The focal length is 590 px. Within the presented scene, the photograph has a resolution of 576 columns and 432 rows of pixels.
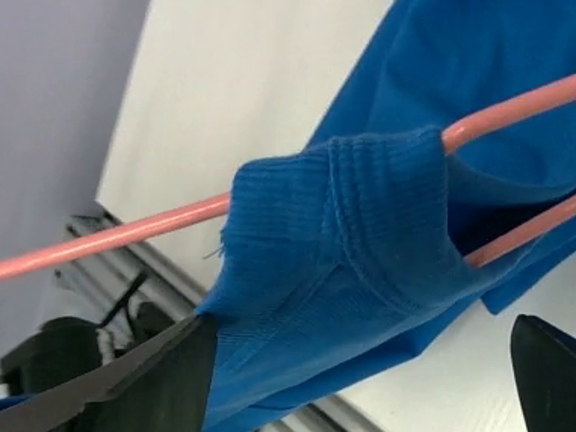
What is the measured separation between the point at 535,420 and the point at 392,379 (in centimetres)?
26.5

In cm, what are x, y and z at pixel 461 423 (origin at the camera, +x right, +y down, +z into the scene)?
(10.3, 12.4, 33.6)

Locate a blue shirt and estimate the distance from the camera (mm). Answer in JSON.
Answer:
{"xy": [340, 248], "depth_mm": 132}

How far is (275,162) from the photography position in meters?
0.128

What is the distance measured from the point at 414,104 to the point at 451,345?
0.145 m

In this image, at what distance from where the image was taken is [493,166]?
0.289 meters

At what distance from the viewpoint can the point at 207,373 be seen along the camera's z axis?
14.3 centimetres

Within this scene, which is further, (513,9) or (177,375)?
(513,9)

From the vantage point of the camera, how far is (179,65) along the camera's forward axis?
62.1 cm

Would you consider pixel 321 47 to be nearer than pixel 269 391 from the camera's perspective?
No

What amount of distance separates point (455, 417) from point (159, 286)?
1.130ft

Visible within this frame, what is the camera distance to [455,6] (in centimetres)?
30.3

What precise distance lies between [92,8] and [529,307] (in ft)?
1.895

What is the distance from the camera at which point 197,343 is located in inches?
5.31

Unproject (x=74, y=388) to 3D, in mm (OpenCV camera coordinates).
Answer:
(-35, 29, 102)

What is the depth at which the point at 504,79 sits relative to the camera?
0.299 meters

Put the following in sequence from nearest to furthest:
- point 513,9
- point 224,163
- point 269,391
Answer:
1. point 269,391
2. point 513,9
3. point 224,163

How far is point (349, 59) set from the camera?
44.4cm
